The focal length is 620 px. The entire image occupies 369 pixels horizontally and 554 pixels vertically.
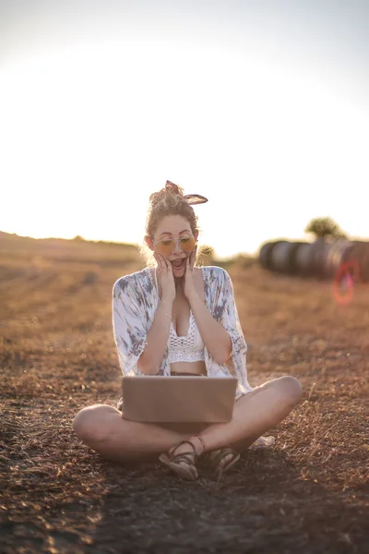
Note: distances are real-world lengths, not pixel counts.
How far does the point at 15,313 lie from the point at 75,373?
240 inches

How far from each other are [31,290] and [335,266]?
9.85 meters

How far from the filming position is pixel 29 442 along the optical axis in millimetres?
3555

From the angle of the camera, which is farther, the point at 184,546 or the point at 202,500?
the point at 202,500

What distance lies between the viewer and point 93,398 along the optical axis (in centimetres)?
493

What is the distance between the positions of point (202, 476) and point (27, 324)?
753cm

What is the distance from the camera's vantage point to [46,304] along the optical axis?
13883mm

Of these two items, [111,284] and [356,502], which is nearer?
[356,502]

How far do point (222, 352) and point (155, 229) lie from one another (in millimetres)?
794

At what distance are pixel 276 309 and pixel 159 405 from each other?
10.0 m

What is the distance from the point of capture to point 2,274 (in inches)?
838

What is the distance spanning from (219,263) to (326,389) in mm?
27413

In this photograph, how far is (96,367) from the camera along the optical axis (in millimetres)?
6312

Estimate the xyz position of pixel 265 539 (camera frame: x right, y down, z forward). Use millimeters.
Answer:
(289, 941, 2211)

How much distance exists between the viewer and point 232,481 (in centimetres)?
289

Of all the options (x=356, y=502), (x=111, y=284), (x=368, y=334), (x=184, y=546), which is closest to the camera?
(x=184, y=546)

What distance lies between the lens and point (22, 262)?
80.4ft

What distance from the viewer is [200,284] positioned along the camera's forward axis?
367 centimetres

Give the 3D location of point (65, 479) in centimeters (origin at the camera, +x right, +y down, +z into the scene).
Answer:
(-57, 97, 297)

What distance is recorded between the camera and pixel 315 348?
750 centimetres

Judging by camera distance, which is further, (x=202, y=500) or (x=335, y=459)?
(x=335, y=459)

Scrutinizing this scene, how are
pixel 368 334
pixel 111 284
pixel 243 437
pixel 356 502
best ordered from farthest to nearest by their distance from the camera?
pixel 111 284 → pixel 368 334 → pixel 243 437 → pixel 356 502

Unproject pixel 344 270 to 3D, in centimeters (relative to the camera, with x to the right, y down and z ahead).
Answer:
(510, -22, 1966)
